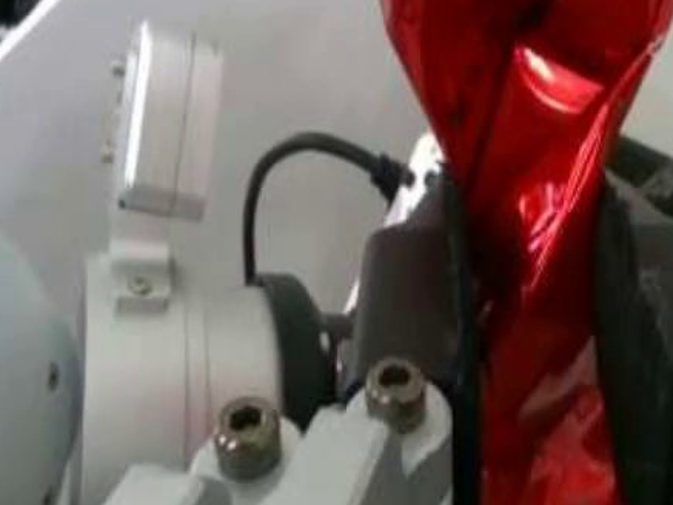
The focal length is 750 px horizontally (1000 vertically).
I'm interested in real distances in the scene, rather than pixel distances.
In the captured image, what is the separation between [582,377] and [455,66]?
4.5 cm

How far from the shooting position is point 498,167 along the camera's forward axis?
10.0cm

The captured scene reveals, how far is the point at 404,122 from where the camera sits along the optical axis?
2.647 ft

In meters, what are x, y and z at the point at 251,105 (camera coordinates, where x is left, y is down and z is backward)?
(0.077, -0.104, -0.733)

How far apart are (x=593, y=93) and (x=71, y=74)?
0.624 meters

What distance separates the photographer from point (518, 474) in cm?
11.8

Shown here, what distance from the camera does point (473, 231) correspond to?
4.17 inches

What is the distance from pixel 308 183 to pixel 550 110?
0.685 m

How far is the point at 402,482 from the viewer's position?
7.7cm

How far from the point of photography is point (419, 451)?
79mm

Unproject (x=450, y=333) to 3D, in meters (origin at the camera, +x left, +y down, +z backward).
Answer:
(-0.014, 0.007, -0.090)

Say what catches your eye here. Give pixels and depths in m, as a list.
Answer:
- crushed red can (536,179): 0.099 m

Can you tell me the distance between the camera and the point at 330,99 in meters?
0.768

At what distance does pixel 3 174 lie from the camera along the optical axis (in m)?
0.653
